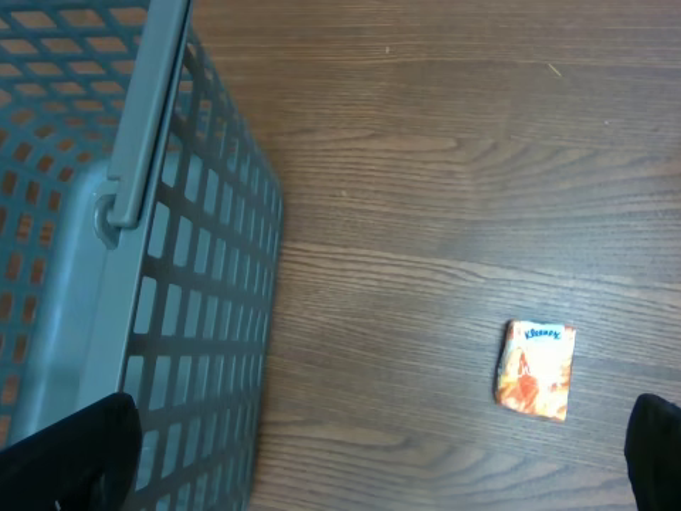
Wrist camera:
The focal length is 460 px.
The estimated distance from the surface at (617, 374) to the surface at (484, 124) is 26 cm.
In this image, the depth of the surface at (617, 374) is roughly 37 cm.
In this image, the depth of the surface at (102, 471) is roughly 9 cm.
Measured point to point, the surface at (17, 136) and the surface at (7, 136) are 1 cm apart.
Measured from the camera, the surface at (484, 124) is 45 cm away.
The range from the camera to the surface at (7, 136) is 43 cm.
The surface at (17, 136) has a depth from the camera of 44 cm.
